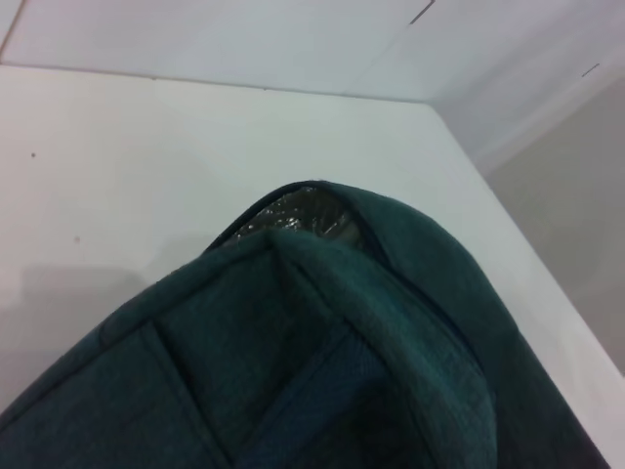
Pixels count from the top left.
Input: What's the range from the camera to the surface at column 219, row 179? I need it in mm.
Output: about 454 millimeters
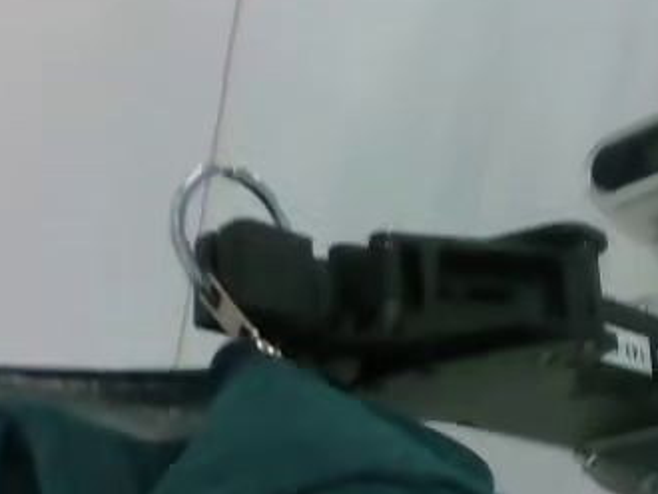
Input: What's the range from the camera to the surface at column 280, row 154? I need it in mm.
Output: about 726 millimeters
